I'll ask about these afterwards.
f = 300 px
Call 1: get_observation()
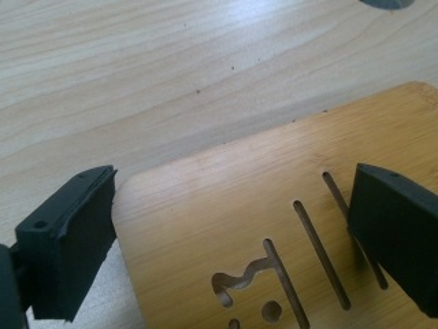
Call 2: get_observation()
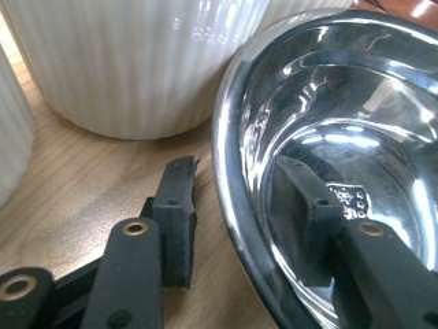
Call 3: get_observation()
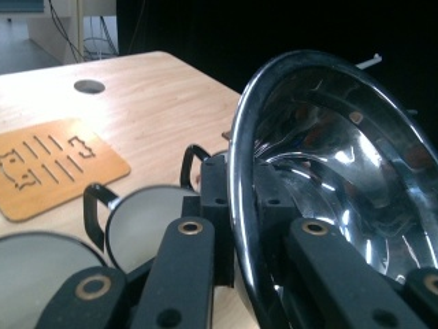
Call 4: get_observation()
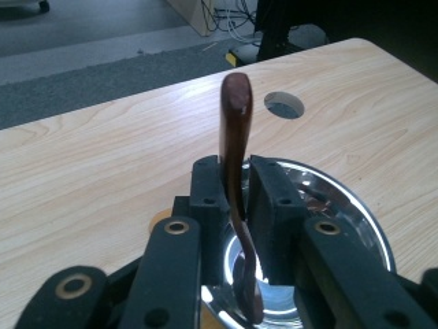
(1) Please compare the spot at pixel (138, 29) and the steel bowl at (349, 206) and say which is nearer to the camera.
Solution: The steel bowl at (349, 206)
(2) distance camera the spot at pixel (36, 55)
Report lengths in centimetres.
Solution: 127.8 cm
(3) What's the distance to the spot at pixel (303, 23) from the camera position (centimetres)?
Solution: 142.7 cm
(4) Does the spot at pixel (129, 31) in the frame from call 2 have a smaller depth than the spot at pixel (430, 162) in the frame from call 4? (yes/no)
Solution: Yes
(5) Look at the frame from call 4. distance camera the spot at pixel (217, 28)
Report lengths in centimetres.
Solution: 163.6 cm
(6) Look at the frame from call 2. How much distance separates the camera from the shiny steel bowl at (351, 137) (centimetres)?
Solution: 13.2 cm
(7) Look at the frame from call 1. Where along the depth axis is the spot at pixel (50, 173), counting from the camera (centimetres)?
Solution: 13.2 cm
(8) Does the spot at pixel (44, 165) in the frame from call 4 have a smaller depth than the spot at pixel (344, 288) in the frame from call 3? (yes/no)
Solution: No
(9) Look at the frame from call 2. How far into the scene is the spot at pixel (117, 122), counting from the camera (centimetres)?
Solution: 9.9 cm
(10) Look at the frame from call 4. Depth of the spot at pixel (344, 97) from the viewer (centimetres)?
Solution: 38.6 cm
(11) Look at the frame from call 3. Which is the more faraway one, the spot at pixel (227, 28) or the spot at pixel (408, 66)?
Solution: The spot at pixel (227, 28)
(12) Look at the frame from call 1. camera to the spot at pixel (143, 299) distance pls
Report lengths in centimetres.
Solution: 7.8 cm
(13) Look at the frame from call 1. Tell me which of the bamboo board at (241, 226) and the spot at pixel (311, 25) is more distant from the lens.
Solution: The spot at pixel (311, 25)
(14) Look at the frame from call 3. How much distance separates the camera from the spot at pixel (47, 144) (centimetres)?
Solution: 35.6 cm
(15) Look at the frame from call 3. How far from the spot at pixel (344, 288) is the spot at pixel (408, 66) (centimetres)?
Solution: 112.7 cm
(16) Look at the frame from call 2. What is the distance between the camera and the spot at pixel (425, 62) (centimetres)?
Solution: 12.1 cm
